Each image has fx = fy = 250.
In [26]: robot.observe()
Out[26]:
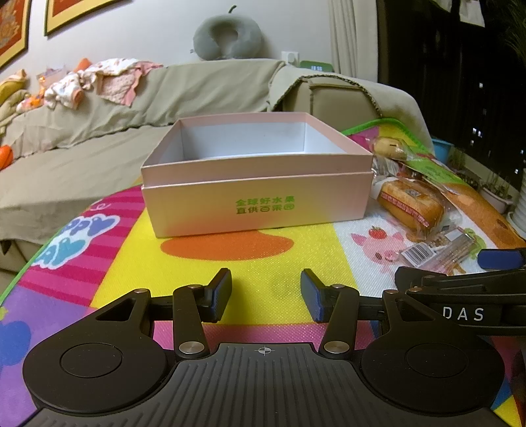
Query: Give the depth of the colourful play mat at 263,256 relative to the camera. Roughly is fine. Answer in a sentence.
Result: The photo places the colourful play mat at 263,256 at a depth of 19 centimetres.
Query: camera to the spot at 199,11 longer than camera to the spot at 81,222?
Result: yes
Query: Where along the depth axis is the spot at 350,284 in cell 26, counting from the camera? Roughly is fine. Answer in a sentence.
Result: The depth of the spot at 350,284 in cell 26 is 16 centimetres.
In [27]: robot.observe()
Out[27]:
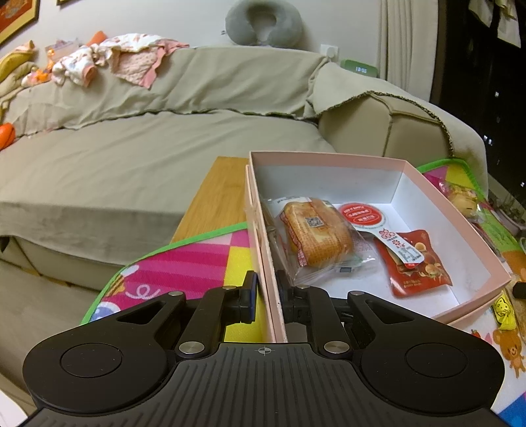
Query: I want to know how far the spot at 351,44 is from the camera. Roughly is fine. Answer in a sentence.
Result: The spot at 351,44 appears at a camera distance of 90 centimetres.
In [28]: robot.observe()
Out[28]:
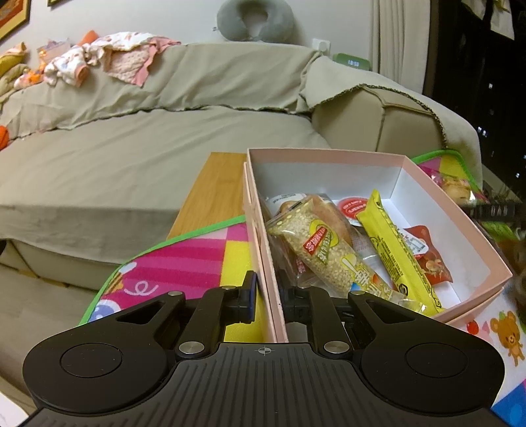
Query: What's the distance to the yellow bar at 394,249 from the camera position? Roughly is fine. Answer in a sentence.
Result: The z-distance from the camera to the yellow bar at 394,249 is 18 centimetres.
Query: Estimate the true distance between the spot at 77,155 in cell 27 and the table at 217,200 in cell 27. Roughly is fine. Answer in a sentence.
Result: The estimated distance from the table at 217,200 in cell 27 to the spot at 77,155 in cell 27 is 56 centimetres.
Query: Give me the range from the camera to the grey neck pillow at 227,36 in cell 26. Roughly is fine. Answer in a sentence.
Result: The camera sees the grey neck pillow at 227,36 in cell 26 at a depth of 94 centimetres.
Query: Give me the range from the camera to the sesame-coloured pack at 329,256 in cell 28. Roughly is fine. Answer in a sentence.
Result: The sesame-coloured pack at 329,256 in cell 28 appears at a camera distance of 15 centimetres.
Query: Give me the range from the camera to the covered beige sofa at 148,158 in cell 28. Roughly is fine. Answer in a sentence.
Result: The camera sees the covered beige sofa at 148,158 in cell 28 at a depth of 51 centimetres.
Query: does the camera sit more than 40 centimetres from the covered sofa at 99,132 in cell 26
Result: yes
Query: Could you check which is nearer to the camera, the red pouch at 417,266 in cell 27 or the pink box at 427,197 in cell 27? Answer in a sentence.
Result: Between the red pouch at 417,266 in cell 27 and the pink box at 427,197 in cell 27, the one more in the foreground is the red pouch.
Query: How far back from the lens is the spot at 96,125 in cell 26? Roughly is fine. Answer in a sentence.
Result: The z-distance from the camera to the spot at 96,125 in cell 26 is 94 centimetres.
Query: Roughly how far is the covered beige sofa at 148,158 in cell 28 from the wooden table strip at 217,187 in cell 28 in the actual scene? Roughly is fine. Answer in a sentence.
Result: Measured in 3D, the distance from the covered beige sofa at 148,158 in cell 28 to the wooden table strip at 217,187 in cell 28 is 31 centimetres.
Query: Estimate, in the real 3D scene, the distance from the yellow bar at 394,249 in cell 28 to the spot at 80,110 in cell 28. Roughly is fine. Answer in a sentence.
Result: Measured in 3D, the distance from the yellow bar at 394,249 in cell 28 to the spot at 80,110 in cell 28 is 124 centimetres.
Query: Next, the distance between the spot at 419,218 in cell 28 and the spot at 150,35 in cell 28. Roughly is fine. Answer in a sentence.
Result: In the real scene, the spot at 419,218 in cell 28 and the spot at 150,35 in cell 28 are separated by 106 centimetres, point to point.
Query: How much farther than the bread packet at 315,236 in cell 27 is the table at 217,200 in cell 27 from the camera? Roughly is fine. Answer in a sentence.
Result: The table at 217,200 in cell 27 is more remote from the camera than the bread packet at 315,236 in cell 27 by 10 centimetres.
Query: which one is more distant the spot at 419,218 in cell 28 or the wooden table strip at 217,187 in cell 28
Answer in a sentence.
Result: Checking the spot at 419,218 in cell 28 against the wooden table strip at 217,187 in cell 28, the farther from the camera turns out to be the wooden table strip at 217,187 in cell 28.
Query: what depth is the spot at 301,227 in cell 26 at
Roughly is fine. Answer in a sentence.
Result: The camera is separated from the spot at 301,227 in cell 26 by 22 centimetres.
